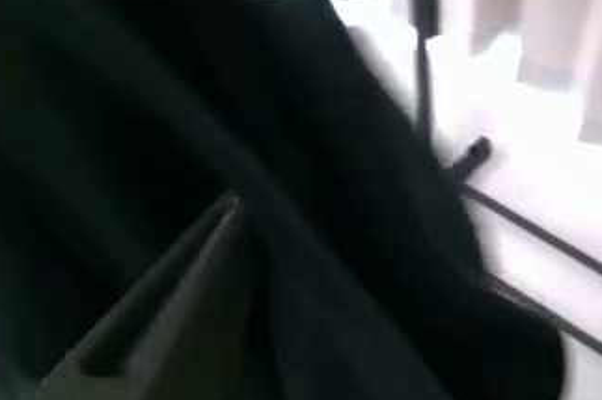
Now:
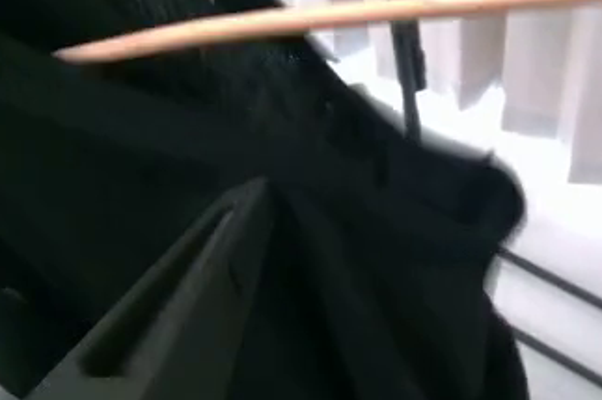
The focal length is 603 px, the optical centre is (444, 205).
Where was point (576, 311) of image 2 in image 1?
[576, 273]
